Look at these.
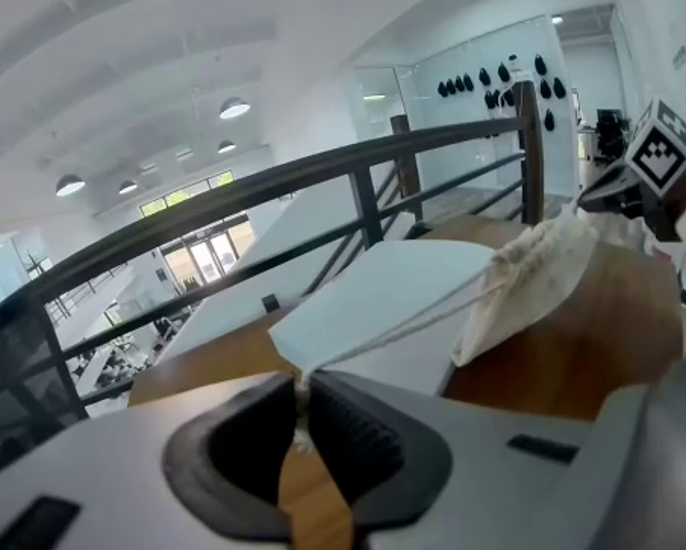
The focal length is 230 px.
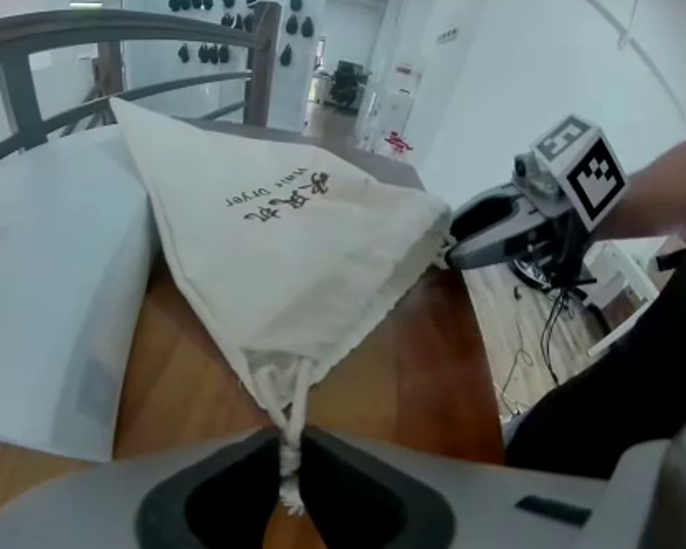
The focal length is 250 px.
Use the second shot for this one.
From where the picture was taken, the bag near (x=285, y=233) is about 0.18 m away.
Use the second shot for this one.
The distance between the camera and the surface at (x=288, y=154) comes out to 0.23 m.
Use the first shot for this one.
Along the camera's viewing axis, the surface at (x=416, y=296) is 0.32 m out.
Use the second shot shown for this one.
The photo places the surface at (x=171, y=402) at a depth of 0.10 m.
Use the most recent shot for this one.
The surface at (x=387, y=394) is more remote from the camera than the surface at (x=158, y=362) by 0.04 m.
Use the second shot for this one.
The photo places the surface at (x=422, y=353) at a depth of 0.19 m.
